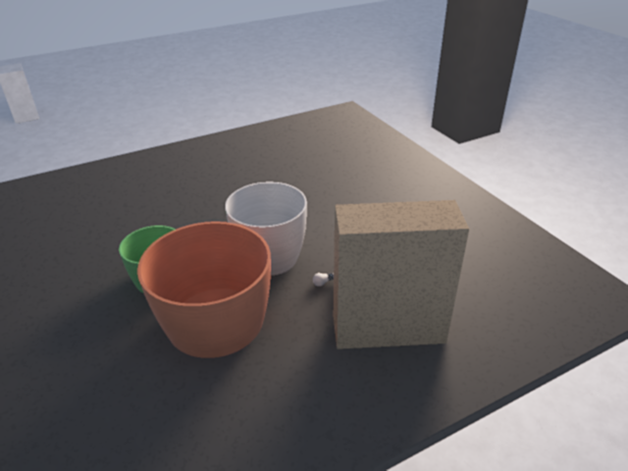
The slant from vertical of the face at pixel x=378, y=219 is 90°.
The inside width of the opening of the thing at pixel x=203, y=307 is 20 cm.
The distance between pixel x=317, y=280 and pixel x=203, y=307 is 28 cm.
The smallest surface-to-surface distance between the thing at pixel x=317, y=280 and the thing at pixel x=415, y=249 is 8 cm.
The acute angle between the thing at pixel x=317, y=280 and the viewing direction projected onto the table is 70°.
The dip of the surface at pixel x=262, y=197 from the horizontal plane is 86°.
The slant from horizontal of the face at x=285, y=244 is 84°.
